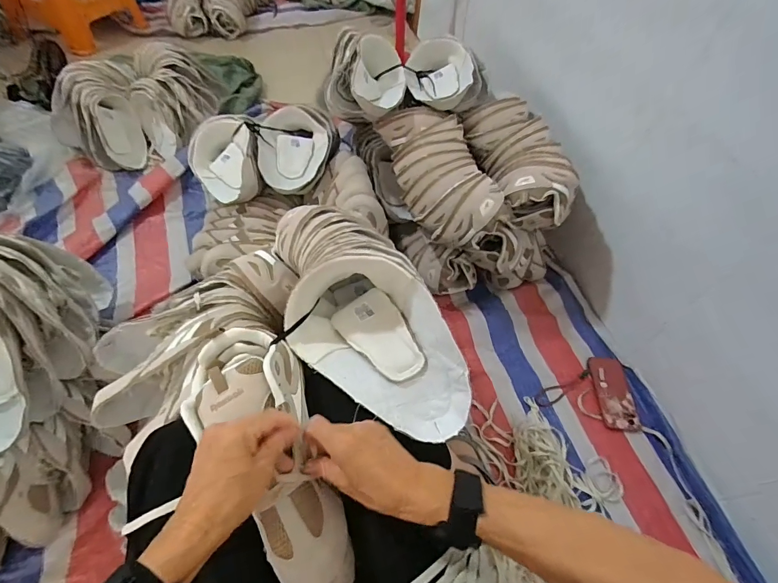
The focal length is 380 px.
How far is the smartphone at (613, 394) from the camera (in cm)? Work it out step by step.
Edge pixels: (602, 358), (626, 431)
Real span across the line of sight ≈ 17.0 cm
Span in pixels = √((626 − 602)² + (431 − 358)²) = 77 px
Distance from the camera = focal length × real span / span in pixels = 380 × 17.0 / 77 = 83.9 cm
